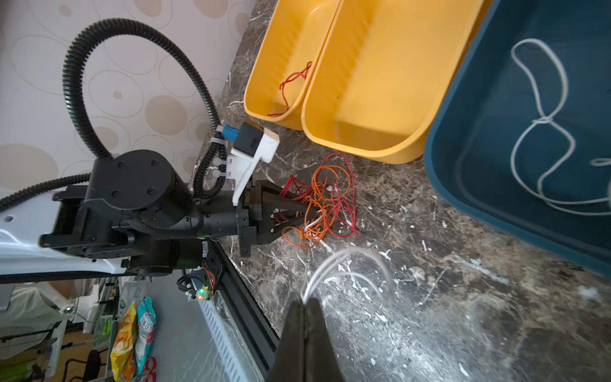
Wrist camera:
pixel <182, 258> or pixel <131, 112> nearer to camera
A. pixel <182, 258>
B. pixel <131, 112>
A. pixel <182, 258>
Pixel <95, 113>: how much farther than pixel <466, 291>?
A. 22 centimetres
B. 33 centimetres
B. 33 centimetres
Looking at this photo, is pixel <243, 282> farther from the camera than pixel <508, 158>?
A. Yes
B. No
A. Yes
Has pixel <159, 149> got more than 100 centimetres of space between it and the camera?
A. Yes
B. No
B. No
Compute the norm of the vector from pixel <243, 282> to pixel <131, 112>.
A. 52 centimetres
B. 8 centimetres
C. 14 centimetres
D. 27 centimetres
A. 52 centimetres
